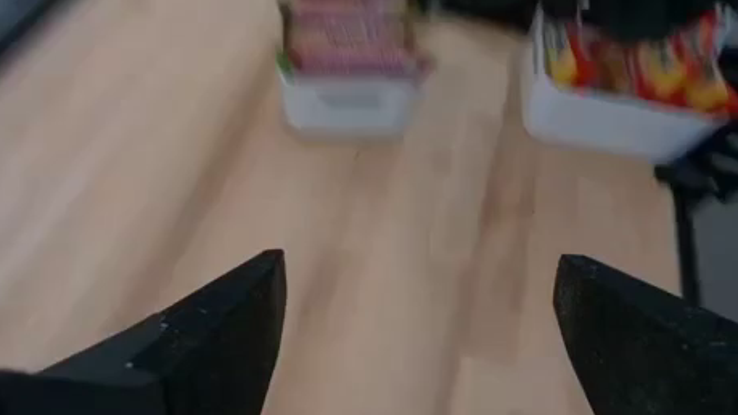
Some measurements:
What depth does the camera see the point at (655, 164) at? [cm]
57.5
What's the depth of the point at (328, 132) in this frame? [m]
0.537
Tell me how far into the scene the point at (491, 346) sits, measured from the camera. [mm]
448
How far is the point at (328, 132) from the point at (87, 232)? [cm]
24.2
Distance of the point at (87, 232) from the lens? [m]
0.468
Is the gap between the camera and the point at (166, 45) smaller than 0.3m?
no
